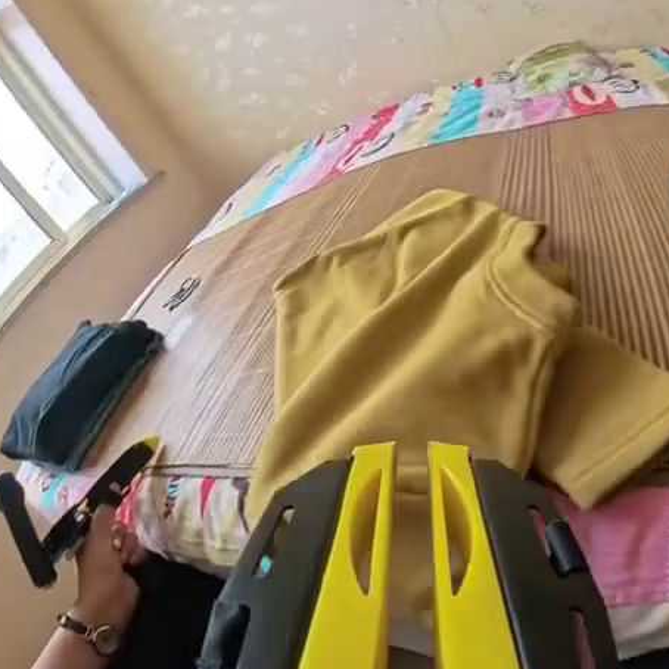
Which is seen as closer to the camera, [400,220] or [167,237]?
[400,220]

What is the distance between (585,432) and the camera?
24.0 cm

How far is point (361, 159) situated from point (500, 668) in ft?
4.071

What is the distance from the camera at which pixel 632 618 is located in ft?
0.553

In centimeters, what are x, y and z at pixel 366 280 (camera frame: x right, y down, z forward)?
(3.9, -7.0, 54.3)

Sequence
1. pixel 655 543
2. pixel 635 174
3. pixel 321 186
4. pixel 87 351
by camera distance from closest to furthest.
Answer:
pixel 655 543 < pixel 635 174 < pixel 87 351 < pixel 321 186

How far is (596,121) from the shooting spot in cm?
71.1

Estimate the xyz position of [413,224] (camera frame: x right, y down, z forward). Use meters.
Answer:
(0.105, -0.157, 0.581)

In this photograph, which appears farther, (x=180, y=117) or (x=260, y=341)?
(x=180, y=117)

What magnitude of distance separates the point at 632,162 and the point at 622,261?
0.292 meters

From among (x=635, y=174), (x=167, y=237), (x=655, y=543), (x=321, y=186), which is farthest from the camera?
(x=167, y=237)

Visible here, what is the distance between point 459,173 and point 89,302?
1.523 meters

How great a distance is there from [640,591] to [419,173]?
822mm

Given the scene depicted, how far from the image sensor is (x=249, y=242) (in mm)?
1059

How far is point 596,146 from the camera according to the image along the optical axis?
2.015 feet

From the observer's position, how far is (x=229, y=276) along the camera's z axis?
0.941 meters

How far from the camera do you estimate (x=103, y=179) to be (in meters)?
2.016

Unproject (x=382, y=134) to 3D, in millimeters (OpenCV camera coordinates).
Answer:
(133, -656, 1311)

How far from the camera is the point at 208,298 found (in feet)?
2.955

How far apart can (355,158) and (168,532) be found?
1.097 metres

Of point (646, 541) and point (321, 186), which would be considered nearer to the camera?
point (646, 541)

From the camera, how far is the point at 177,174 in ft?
6.939
